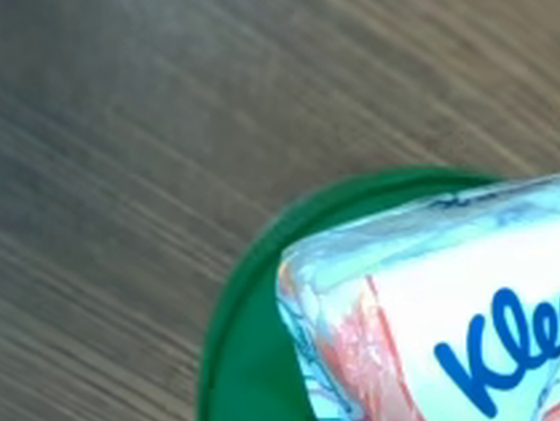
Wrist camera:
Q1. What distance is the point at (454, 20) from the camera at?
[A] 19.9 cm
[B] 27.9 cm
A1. [A]

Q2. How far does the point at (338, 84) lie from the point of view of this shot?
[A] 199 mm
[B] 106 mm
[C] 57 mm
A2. [A]

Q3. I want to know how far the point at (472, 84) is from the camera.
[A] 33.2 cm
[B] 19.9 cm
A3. [B]

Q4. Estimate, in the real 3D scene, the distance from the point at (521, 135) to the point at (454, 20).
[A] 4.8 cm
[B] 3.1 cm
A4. [B]

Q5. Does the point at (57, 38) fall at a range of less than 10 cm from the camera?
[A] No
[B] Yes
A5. [A]

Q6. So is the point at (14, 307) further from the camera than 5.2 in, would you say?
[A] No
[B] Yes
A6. [B]

